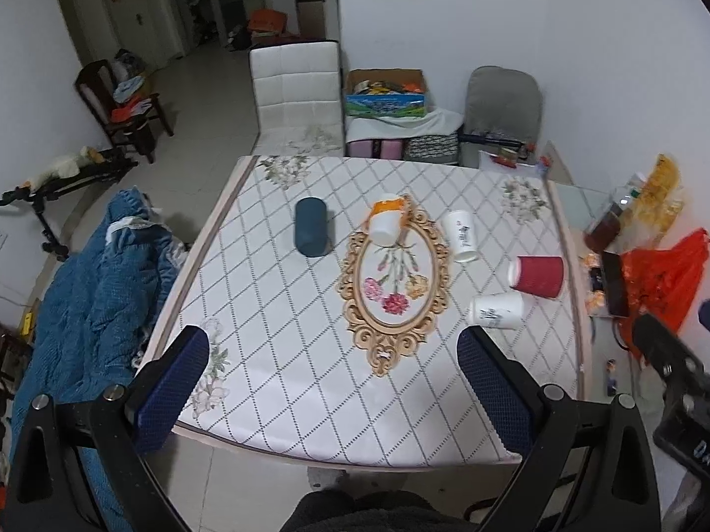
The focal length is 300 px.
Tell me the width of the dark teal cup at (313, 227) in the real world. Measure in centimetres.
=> 7.0 cm
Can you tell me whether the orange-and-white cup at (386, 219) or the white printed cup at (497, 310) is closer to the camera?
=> The white printed cup
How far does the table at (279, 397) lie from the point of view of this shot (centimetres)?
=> 46.9 cm
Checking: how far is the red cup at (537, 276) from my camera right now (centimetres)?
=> 49.2 cm
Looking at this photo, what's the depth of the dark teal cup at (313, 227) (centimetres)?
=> 60.4 cm
